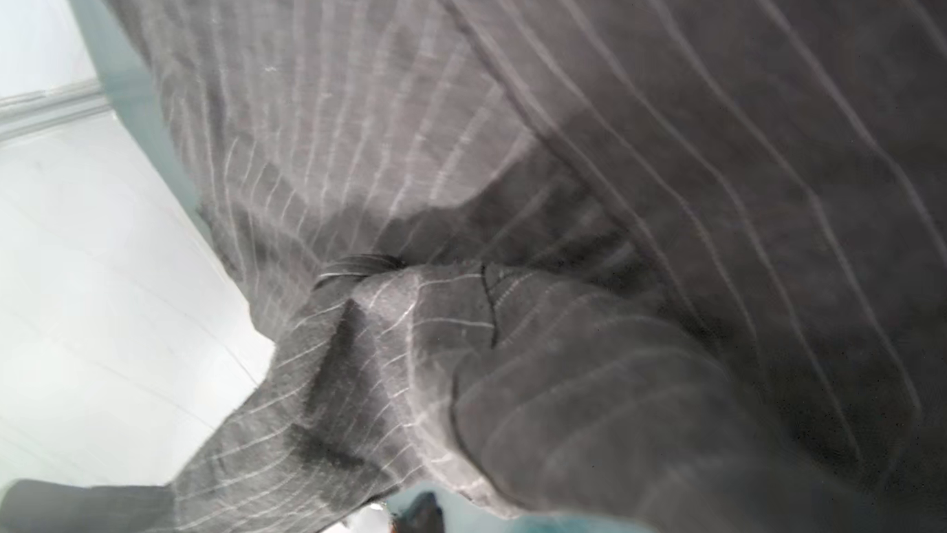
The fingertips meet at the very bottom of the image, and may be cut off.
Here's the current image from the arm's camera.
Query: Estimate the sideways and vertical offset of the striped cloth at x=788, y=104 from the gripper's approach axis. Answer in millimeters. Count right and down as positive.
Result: [40, -75]
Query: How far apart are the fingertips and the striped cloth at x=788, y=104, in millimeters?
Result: 86
